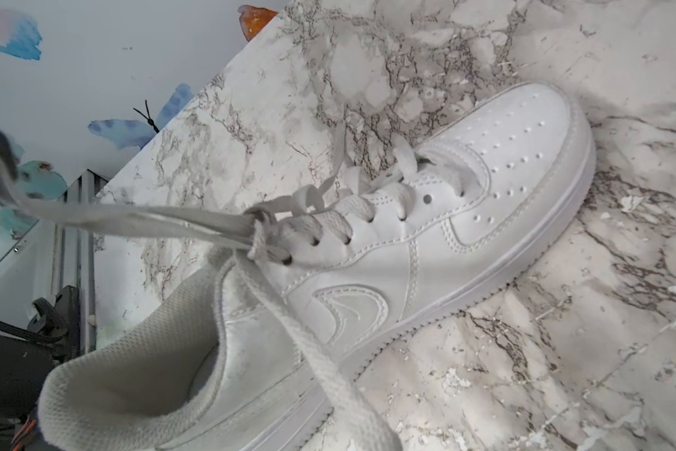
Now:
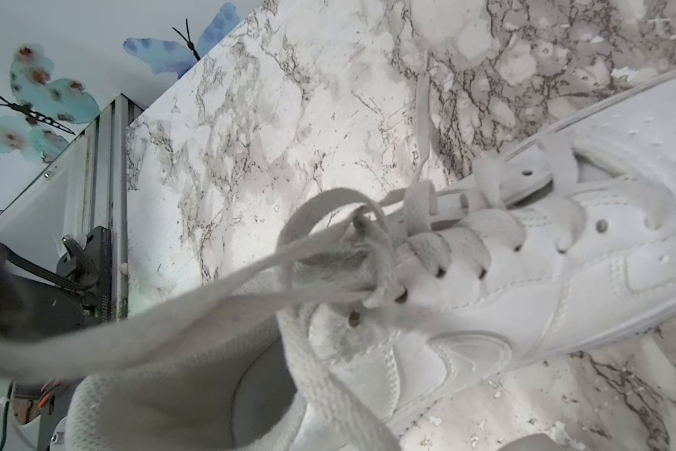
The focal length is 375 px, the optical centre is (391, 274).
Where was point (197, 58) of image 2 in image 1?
[156, 131]
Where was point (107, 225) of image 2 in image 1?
[75, 284]
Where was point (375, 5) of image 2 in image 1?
[302, 73]
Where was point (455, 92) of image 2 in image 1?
[365, 133]
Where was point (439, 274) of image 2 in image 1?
[315, 243]
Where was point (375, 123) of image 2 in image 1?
[306, 164]
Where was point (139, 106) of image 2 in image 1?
[104, 179]
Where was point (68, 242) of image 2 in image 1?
[39, 302]
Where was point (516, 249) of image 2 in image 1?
[369, 220]
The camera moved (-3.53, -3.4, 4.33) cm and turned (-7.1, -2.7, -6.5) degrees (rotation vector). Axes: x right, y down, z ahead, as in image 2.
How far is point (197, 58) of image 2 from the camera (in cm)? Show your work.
In image 1: (156, 131)
Lens distortion: small, but non-square pixels can throw off triangulation
Depth ≈ 49.0 cm
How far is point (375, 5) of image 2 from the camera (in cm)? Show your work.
In image 1: (302, 73)
Lens distortion: small, but non-square pixels can throw off triangulation
Depth ≈ 31.8 cm
